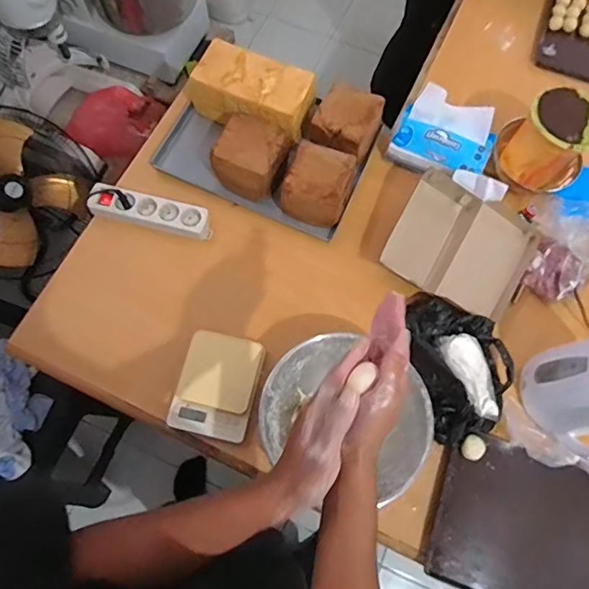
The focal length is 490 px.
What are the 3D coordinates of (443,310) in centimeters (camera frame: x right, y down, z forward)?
(26.5, 2.9, 86.4)

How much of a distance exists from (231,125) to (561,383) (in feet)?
2.302

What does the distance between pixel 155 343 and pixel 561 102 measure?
0.825m

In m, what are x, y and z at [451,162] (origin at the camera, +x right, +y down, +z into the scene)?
(0.293, -0.247, 0.908)

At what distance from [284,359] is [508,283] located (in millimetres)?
451

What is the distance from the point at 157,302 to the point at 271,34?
1588 millimetres

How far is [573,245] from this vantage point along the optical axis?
2.735ft

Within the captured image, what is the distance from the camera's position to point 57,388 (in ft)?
3.466

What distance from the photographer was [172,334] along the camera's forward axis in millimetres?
879

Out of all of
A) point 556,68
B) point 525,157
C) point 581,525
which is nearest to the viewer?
point 581,525

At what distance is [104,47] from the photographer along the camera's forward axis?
1.610 m

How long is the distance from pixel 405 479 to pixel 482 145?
0.604 m

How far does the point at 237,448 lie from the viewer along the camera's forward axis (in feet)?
2.623

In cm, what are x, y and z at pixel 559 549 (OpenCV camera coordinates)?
(42.3, 40.7, 77.6)

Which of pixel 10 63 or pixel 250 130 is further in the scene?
pixel 10 63

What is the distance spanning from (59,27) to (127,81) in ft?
1.287

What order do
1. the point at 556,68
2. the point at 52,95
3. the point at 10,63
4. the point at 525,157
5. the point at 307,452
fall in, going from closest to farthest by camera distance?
the point at 307,452
the point at 525,157
the point at 556,68
the point at 10,63
the point at 52,95

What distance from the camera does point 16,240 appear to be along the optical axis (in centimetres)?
134.2

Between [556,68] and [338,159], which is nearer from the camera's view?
[338,159]

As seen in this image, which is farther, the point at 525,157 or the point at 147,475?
the point at 147,475

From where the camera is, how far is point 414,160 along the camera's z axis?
0.932m

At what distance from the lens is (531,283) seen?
0.888 metres

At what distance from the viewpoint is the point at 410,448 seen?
761mm
